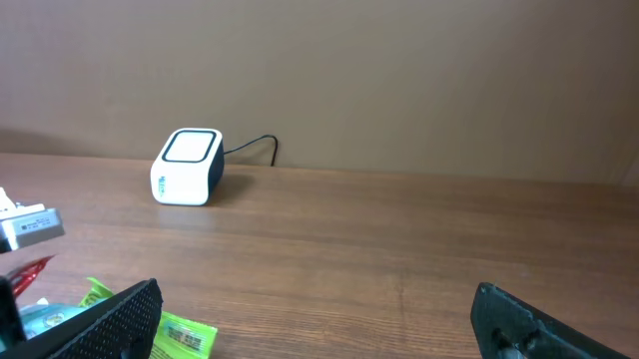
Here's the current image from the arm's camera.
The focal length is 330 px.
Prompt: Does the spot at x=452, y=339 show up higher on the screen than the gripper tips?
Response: No

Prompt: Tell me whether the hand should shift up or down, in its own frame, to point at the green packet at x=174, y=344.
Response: Down

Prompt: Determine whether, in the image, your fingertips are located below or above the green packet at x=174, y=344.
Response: Above

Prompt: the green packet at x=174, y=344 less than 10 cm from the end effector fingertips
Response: No

